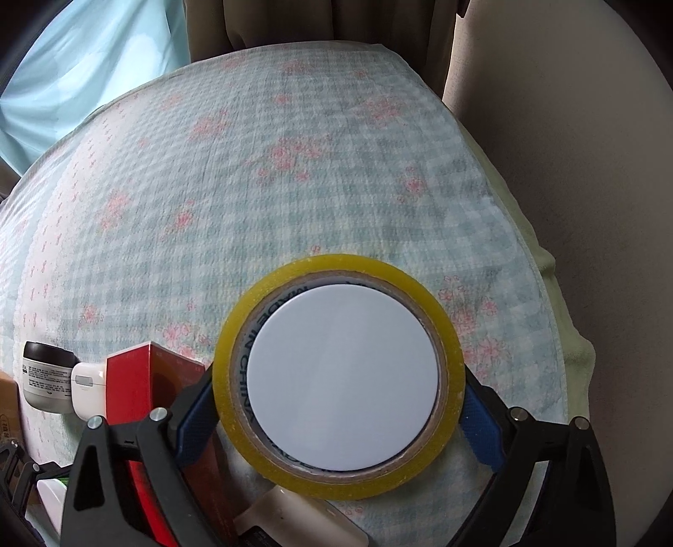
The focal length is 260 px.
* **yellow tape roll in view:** yes
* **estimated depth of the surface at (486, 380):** 4.5 inches
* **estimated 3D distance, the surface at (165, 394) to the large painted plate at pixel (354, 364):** not in frame
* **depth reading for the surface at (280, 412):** 3.0 inches
